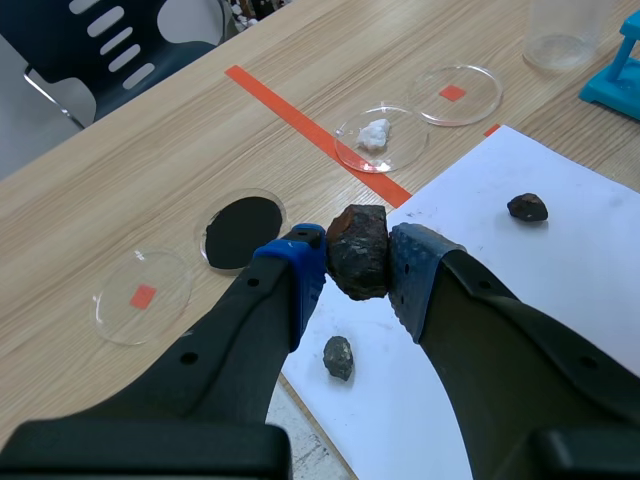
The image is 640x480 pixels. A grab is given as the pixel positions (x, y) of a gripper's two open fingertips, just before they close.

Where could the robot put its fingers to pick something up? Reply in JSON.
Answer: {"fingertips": [[312, 361], [369, 358]]}

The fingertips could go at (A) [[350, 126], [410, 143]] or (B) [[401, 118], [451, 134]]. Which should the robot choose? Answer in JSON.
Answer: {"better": "A", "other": "misses"}

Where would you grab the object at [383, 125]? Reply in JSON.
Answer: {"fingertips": [[355, 129], [400, 147]]}

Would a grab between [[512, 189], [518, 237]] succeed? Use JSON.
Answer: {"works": true}

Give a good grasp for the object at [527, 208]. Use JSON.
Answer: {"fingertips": [[522, 185], [529, 241]]}

